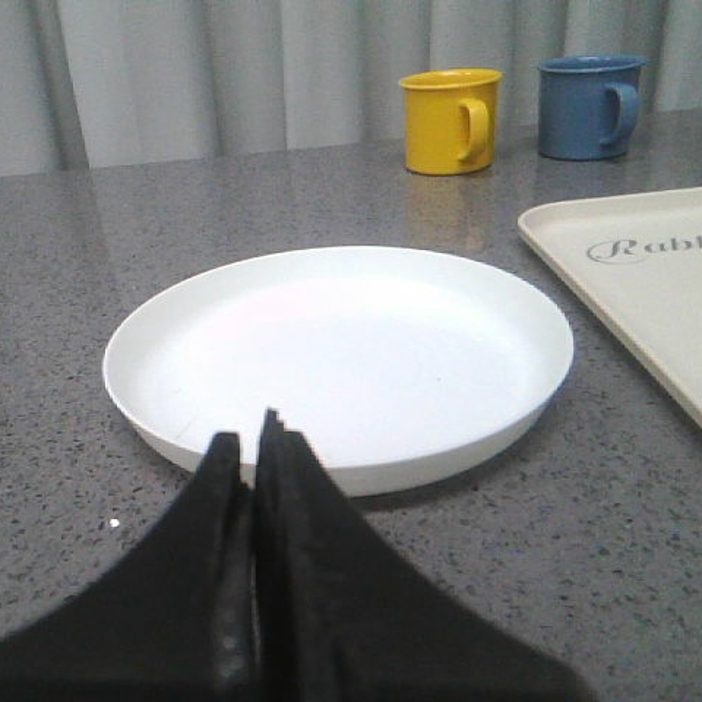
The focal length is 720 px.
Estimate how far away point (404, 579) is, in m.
0.07
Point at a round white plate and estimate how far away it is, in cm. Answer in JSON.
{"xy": [342, 353], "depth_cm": 31.4}
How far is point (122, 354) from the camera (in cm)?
29.8
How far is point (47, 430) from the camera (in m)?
0.28
